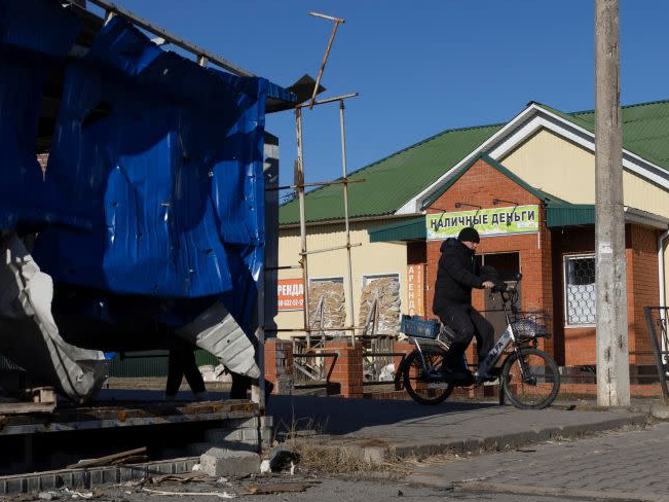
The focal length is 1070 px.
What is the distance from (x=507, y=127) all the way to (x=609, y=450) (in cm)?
1743

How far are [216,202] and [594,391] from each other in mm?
12554

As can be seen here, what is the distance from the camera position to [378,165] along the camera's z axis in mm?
33651

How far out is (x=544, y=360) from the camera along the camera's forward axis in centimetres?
1283

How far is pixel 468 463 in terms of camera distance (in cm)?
861

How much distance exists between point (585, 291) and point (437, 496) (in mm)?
16622

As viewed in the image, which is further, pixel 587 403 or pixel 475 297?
pixel 475 297

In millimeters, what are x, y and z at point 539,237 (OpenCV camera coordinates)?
(4130, -281, 21700)

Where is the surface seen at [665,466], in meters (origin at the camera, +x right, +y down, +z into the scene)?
(2.57, 1.67, 8.37)

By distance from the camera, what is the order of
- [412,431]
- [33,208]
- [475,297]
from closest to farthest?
[33,208] → [412,431] → [475,297]

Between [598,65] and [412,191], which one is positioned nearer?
[598,65]

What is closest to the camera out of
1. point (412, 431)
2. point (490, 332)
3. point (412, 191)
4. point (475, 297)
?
point (412, 431)

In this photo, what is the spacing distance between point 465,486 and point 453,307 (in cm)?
535

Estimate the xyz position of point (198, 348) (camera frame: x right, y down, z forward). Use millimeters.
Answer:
(-1178, 844, 9226)

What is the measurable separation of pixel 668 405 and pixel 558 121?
13.6 m

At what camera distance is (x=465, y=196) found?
22792mm

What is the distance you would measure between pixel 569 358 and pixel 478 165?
4.60 metres

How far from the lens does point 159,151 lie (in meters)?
8.17

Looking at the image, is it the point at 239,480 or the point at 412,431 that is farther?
the point at 412,431

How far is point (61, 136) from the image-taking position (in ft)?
24.7

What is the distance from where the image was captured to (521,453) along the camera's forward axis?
371 inches

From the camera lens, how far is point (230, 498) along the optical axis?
271 inches

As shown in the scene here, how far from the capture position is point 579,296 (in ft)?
75.7
